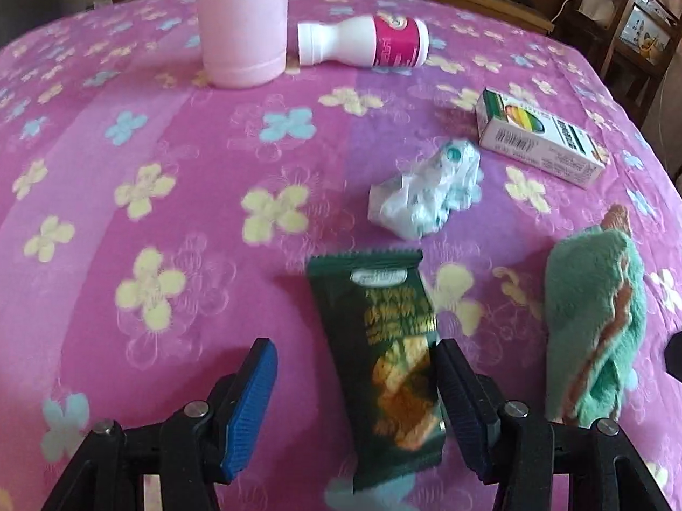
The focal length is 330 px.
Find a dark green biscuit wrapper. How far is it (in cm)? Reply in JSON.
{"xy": [373, 303], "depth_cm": 12.4}
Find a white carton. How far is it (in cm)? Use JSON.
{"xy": [514, 128], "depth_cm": 19.4}
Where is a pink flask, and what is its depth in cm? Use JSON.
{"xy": [229, 4], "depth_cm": 15.8}
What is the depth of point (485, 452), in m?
0.07
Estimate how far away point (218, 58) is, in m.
0.20
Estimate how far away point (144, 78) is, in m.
0.23
